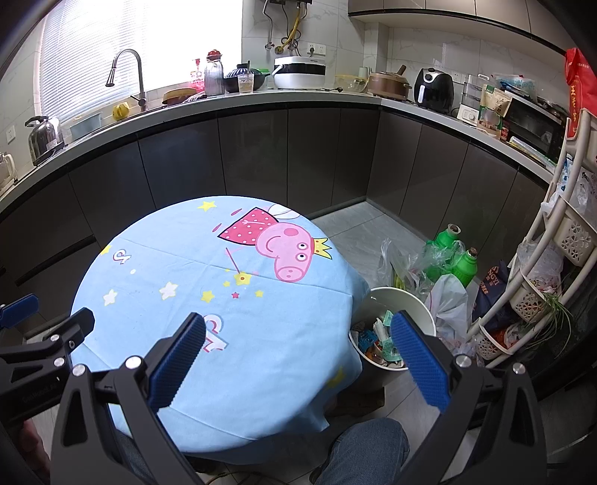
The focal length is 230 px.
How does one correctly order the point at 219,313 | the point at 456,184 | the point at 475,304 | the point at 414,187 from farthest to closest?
the point at 414,187 > the point at 456,184 > the point at 475,304 > the point at 219,313

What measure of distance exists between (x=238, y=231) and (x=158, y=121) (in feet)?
2.065

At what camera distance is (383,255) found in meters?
0.959

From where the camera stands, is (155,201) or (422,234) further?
(422,234)

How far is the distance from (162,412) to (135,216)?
0.884m

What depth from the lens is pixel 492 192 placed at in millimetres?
825

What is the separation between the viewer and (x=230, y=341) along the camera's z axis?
28.6cm

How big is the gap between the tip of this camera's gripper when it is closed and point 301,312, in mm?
204

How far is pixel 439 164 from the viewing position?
3.434 ft

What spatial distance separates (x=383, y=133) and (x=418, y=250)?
2.579 ft

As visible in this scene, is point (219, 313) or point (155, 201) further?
point (155, 201)

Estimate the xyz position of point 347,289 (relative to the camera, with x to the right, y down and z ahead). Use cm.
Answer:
(7.7, 6.5, 36.1)

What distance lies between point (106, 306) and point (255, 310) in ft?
0.955

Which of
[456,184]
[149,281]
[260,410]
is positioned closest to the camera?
[260,410]

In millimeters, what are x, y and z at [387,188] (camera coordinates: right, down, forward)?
(601, -416, 1450)

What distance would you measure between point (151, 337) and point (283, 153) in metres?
1.003

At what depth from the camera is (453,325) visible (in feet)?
2.429

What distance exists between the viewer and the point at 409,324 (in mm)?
94

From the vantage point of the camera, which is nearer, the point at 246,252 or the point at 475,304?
the point at 246,252

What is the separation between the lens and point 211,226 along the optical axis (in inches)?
18.74

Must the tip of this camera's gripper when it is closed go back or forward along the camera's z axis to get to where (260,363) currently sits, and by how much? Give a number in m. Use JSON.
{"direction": "forward", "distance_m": 0.135}

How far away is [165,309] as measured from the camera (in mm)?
316

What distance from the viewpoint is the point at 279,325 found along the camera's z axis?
1.011 feet

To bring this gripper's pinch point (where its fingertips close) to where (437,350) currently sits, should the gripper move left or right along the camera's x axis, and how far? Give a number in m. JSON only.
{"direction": "right", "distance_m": 0.053}

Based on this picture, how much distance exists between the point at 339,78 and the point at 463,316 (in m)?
1.804

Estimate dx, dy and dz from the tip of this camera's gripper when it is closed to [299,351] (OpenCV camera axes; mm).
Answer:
(-1, 97, 148)

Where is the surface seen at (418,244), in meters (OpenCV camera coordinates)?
(0.757, -0.029, 1.333)
